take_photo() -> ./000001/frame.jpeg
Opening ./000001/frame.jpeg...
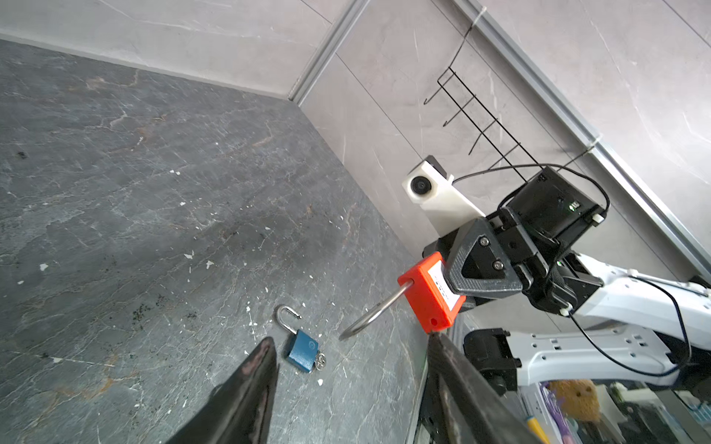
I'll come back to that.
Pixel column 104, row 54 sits 15.4 in from the camera.
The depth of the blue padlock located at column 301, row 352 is 12.5 in.
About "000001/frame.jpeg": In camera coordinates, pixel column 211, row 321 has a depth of 11.1 in.
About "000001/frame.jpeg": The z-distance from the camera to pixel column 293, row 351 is 12.3 in.
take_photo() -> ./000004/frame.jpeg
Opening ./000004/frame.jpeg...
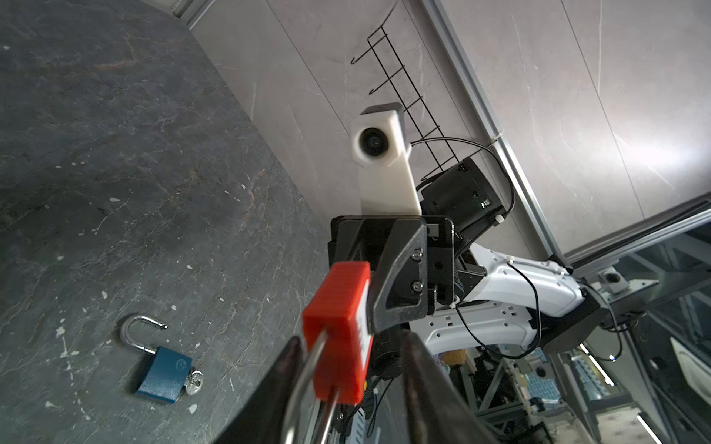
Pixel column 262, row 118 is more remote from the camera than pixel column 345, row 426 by 11.0 in.
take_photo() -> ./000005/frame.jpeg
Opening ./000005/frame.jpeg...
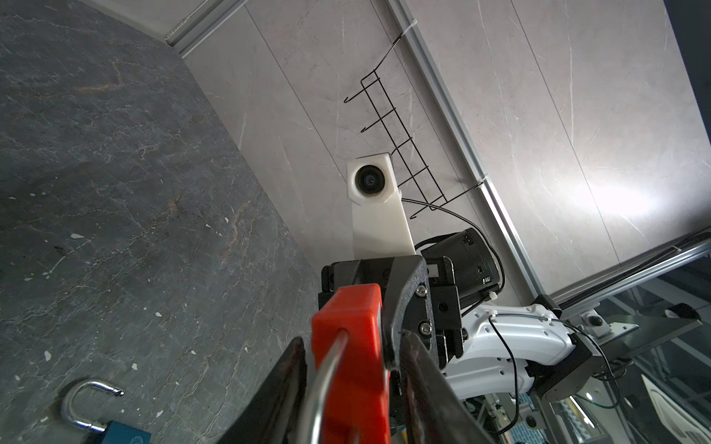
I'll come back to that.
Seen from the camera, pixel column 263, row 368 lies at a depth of 14.3 in.
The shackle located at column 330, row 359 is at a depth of 2.8 in.
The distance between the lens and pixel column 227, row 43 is 24.0 in.
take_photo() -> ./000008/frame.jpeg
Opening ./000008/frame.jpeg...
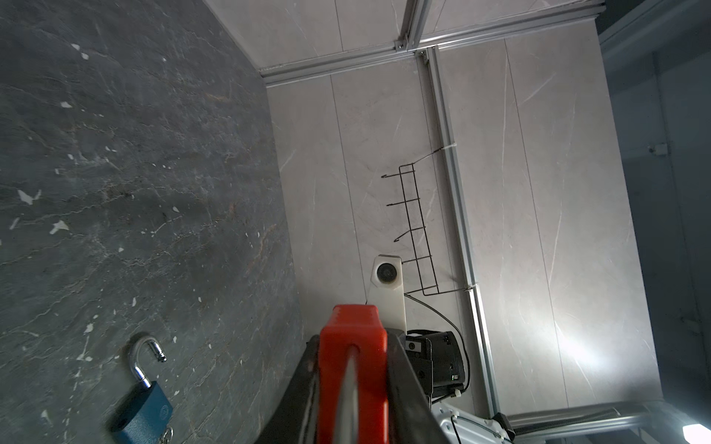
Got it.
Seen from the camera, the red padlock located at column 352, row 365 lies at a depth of 2.8 in.
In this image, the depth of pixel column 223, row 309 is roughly 13.5 in.
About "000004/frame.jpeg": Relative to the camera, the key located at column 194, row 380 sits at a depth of 10.3 in.
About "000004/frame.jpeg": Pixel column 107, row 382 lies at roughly 8.2 in from the camera.
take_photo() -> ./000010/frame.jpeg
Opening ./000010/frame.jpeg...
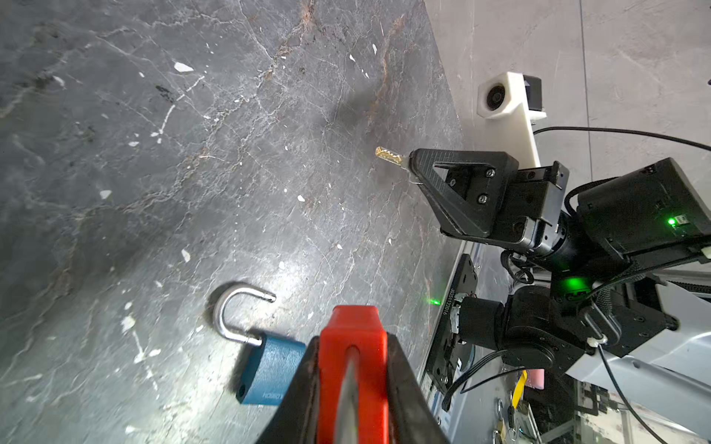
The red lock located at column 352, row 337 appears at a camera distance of 3.0 in.
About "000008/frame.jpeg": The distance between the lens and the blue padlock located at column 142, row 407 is 7.9 in.
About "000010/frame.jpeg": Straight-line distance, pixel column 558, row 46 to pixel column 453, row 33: 6.4 in.
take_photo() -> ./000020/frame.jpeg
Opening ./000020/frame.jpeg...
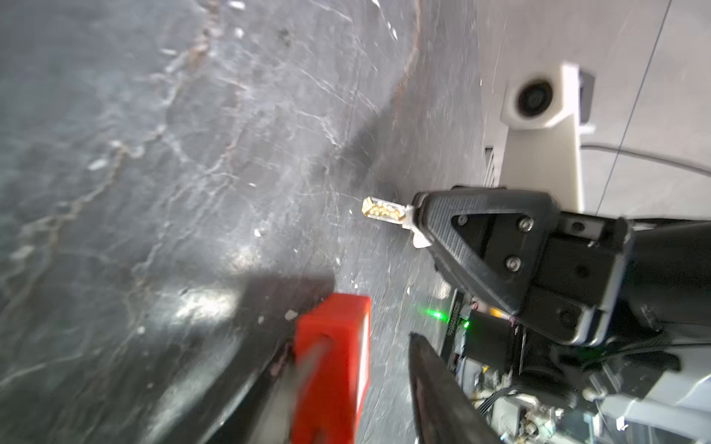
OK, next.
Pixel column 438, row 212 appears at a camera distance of 4.6 in.
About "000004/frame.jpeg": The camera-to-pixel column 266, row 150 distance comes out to 24.1 in.
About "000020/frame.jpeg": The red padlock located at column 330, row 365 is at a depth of 3.4 in.
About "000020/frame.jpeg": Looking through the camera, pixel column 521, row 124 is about 6.2 in away.
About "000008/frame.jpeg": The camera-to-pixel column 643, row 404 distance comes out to 26.3 in.
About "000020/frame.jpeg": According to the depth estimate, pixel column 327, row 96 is 4.3 in from the camera.
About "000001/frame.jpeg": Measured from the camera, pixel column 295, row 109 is 29.7 in away.
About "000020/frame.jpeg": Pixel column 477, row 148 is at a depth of 14.8 in.
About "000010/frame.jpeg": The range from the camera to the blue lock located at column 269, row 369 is 6.3 in.
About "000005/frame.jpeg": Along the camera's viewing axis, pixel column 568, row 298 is 25.1 in out.
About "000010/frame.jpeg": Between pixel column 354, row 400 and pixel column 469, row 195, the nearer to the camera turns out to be pixel column 354, row 400.
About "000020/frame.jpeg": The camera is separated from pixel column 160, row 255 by 2.6 in.
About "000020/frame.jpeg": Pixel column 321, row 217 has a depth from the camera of 4.5 in.
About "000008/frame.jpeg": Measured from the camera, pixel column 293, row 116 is 28.9 in away.
